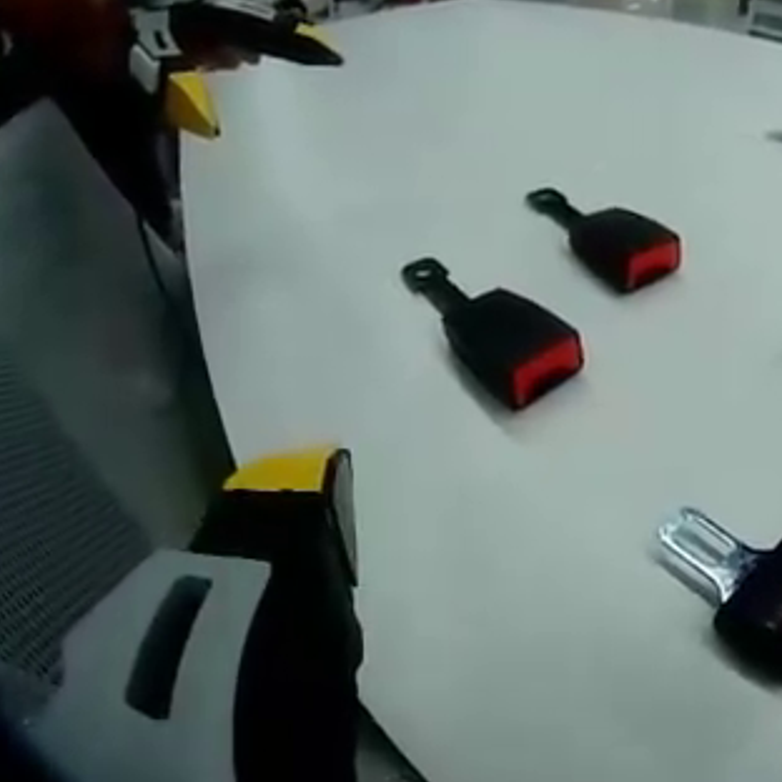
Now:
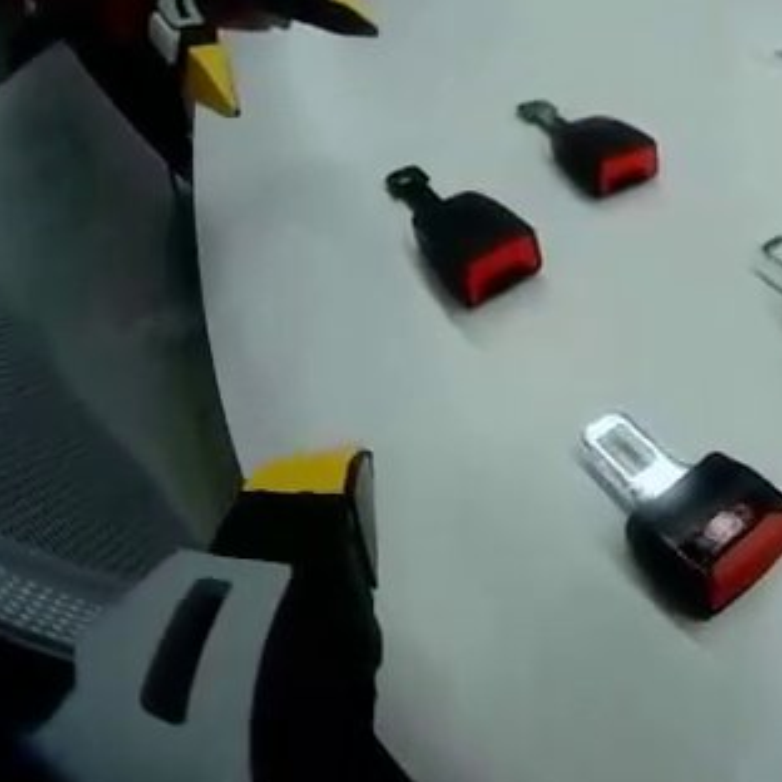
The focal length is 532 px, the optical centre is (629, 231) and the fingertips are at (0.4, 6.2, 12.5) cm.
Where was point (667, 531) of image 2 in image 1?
[756, 612]
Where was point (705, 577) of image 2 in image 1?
out of view
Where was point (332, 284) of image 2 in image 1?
[359, 382]
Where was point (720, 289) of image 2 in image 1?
[756, 380]
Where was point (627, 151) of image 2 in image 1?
[651, 246]
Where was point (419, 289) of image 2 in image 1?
[459, 392]
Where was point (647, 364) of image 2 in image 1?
[702, 458]
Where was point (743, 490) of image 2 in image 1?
out of view
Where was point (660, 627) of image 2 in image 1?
[750, 697]
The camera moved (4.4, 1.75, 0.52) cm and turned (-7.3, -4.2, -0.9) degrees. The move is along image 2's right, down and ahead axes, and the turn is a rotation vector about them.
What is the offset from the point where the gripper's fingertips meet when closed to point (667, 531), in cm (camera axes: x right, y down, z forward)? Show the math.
In image 1: (756, 612)
Lens distortion: too large to triangulate
Depth ≈ 15.8 cm
Right of the camera ≈ 1.3 cm
Down from the camera ≈ 10.1 cm
From the fingertips = (right, down, depth) − fingertips = (1.3, 10.1, 15.8) − (0.4, 6.2, 12.5) = (0.9, 3.9, 3.3) cm
Between the fingers? no
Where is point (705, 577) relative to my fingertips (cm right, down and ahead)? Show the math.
In image 1: out of view, so can't triangulate
Depth ≈ 14.2 cm
Right of the camera ≈ 2.4 cm
Down from the camera ≈ 11.0 cm
From the fingertips = (right, down, depth) − fingertips = (2.4, 11.0, 14.2) − (0.4, 6.2, 12.5) = (2.0, 4.8, 1.7) cm
Between the fingers? no
